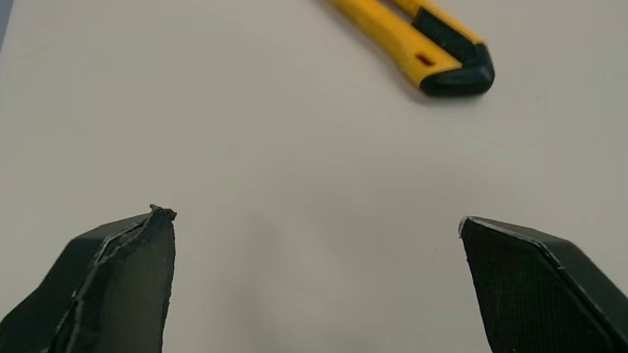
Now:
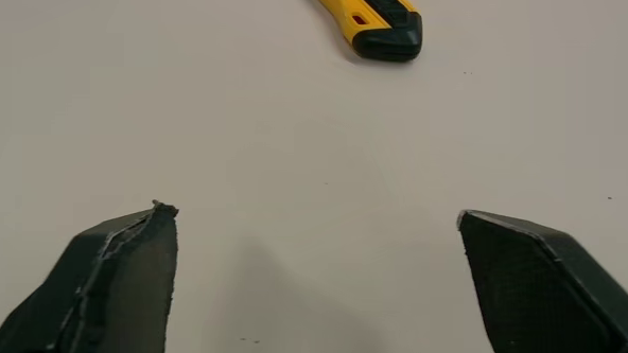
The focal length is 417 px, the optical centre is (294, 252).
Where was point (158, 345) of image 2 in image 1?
on the gripper
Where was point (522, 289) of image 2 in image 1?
on the gripper
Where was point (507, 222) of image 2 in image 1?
on the gripper
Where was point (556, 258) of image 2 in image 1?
on the gripper
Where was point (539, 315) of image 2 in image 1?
on the gripper
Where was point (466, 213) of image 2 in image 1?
on the gripper
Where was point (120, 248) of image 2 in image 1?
on the gripper
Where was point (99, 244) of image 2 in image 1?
on the gripper
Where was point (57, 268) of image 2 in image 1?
on the gripper
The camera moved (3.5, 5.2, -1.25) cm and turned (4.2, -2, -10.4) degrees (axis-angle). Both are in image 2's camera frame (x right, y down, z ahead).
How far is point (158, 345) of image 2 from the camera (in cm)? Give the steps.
Match in image 1: it moves with the camera, so can't triangulate
Depth by eye ≈ 7.9 cm
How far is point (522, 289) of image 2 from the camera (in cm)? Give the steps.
Match in image 1: it moves with the camera, so can't triangulate
Depth by eye ≈ 7.3 cm
